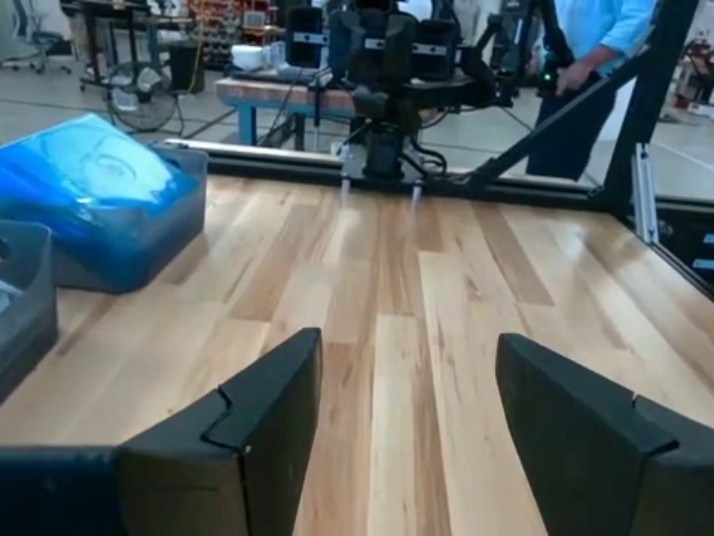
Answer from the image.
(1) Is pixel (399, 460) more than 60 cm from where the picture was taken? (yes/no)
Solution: No.
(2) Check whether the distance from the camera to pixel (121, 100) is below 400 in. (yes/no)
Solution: Yes.
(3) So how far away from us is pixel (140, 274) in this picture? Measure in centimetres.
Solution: About 43.5 cm.
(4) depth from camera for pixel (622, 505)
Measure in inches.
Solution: About 2.5 in.
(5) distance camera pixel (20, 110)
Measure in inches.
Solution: About 160.3 in.
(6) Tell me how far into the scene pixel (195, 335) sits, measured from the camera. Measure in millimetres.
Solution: About 387 mm.
